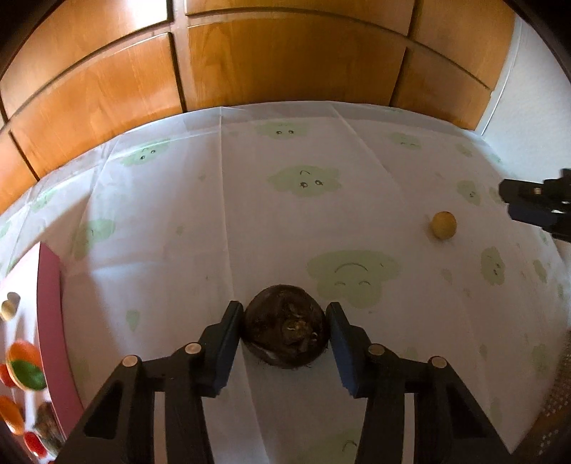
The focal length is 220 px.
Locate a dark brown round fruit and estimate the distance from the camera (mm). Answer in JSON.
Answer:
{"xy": [285, 332], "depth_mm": 99}

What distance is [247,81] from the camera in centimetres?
26.0

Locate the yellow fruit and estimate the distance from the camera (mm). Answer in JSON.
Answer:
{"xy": [442, 225], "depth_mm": 158}

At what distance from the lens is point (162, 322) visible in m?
0.12

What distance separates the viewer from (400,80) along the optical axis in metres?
0.28

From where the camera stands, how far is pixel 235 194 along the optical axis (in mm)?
175

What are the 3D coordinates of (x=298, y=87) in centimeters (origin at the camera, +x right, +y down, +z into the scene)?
(2.4, -26.2, 28.6)

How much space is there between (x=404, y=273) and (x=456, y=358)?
0.08 metres

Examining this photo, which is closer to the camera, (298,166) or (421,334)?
(421,334)

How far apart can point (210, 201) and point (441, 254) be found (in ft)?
0.67

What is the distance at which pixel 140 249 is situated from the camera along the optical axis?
5.53 inches

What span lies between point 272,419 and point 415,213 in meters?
0.20

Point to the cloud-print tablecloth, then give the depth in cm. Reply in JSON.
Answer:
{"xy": [249, 214], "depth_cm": 16.5}

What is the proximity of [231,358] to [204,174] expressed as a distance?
0.530ft

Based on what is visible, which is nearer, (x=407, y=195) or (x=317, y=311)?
(x=317, y=311)

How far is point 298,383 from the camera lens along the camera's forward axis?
105 mm

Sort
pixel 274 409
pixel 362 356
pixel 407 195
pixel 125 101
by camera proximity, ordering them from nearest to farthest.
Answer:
pixel 362 356 → pixel 274 409 → pixel 407 195 → pixel 125 101

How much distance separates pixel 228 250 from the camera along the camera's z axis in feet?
0.48

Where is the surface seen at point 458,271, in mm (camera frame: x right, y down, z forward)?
(157, 20, 150)

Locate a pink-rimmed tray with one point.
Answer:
[50,321]

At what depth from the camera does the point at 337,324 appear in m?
0.10
